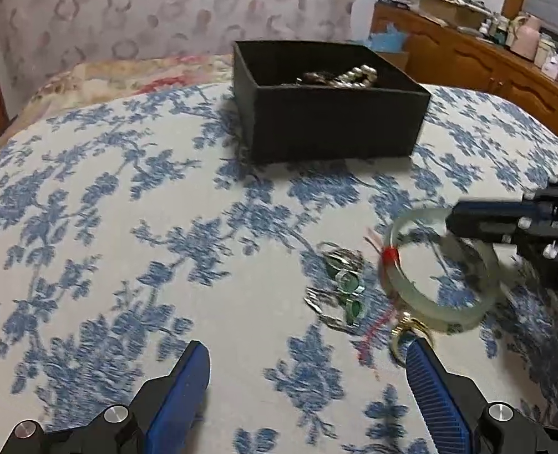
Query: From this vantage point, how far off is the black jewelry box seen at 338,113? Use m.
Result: 0.214 m
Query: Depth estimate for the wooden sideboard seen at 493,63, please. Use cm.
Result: 122.8 cm
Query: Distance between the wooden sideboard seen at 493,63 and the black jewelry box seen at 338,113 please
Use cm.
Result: 155.1 cm
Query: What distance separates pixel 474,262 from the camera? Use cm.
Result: 18.0 cm
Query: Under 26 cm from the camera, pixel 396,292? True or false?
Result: True
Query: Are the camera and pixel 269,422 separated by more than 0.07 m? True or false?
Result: True
